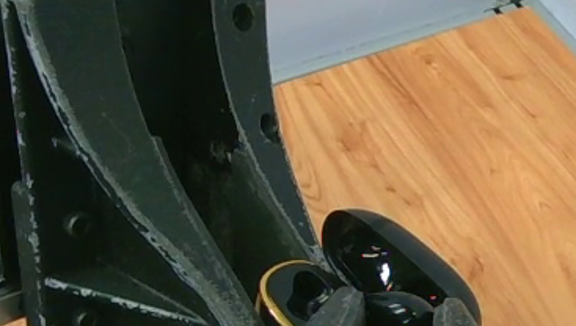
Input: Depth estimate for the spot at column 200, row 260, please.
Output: approx. 17.2cm
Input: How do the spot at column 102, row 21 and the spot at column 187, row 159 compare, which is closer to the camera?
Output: the spot at column 102, row 21
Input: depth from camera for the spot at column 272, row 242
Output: approx. 19.6cm
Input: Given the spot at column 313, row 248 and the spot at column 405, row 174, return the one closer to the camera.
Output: the spot at column 313, row 248
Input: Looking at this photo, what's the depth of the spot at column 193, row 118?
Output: approx. 21.2cm
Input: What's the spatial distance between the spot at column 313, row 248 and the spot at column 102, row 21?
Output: approx. 7.8cm
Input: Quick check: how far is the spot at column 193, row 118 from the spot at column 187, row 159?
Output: approx. 1.3cm
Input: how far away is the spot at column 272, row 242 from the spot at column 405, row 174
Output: approx. 45.2cm
